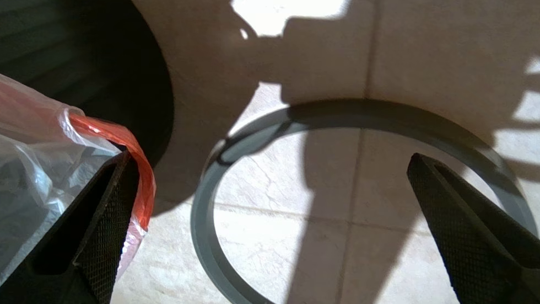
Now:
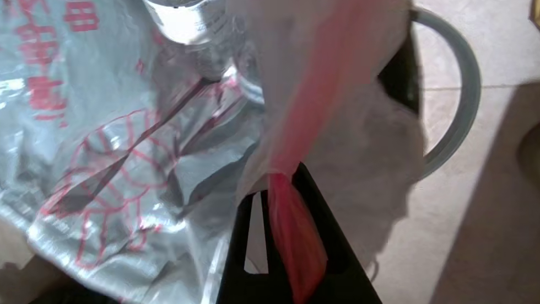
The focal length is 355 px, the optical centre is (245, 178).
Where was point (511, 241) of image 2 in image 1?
out of view
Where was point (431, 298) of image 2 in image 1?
out of view
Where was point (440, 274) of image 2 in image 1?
out of view
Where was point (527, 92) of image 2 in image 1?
out of view
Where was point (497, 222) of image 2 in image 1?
out of view
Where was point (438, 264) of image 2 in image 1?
out of view
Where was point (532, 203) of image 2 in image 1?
out of view
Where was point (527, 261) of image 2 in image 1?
out of view
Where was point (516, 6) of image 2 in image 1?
out of view
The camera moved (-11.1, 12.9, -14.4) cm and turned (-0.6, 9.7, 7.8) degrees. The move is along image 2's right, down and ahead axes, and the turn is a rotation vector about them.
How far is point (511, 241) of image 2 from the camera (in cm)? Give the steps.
Same point in image 1: out of view, so can't triangulate
Depth by eye ≈ 57.2 cm
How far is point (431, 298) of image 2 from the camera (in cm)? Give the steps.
Same point in image 1: out of view, so can't triangulate
Depth by eye ≈ 66.7 cm
